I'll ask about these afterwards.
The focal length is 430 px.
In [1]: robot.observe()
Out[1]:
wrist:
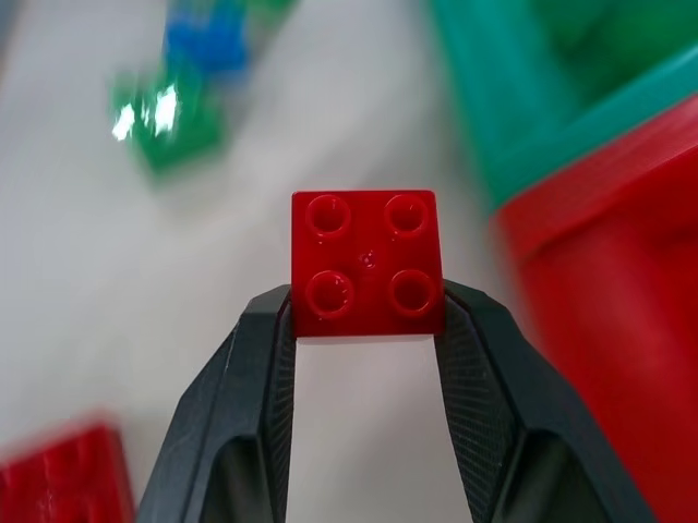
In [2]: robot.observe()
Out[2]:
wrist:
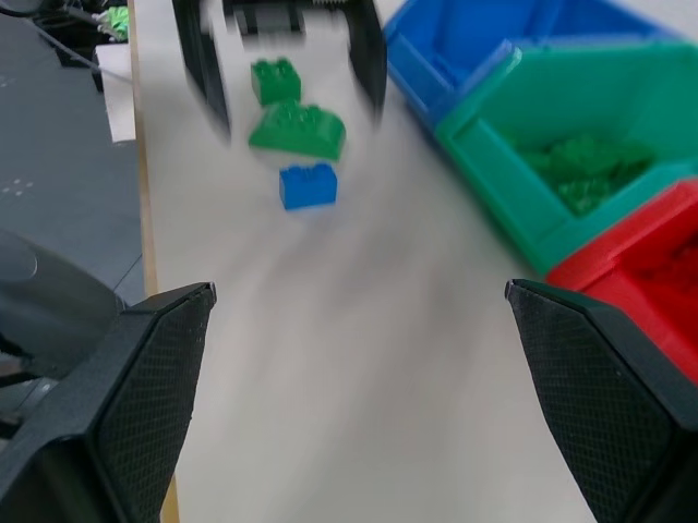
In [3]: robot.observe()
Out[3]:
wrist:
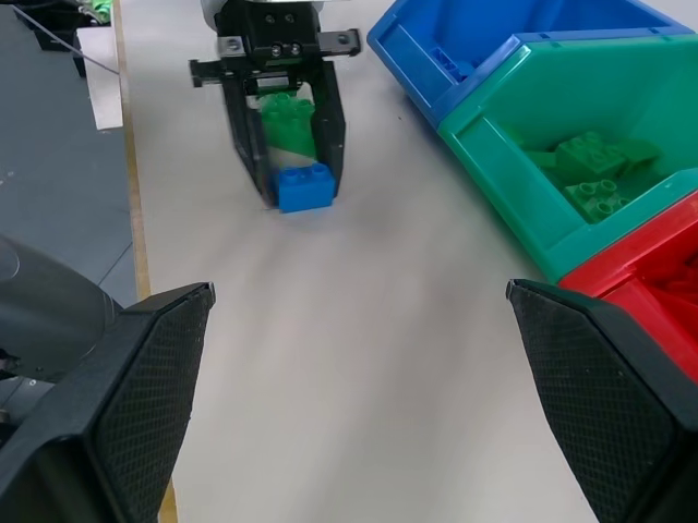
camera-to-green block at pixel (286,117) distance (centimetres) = 26.5
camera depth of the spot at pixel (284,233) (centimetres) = 23.8
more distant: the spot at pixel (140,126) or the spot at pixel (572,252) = spot at pixel (140,126)
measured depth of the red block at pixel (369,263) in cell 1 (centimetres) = 9.2
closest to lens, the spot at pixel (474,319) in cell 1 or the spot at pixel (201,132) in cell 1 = spot at pixel (474,319) in cell 1
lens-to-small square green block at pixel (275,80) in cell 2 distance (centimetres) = 30.8
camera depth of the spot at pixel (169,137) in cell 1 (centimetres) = 16.9
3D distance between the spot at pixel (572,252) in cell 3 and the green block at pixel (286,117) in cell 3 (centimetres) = 17.8
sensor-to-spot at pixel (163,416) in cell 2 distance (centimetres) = 7.2
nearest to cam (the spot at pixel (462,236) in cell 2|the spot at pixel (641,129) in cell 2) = spot at pixel (462,236) in cell 2
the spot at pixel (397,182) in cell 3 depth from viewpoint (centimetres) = 27.1
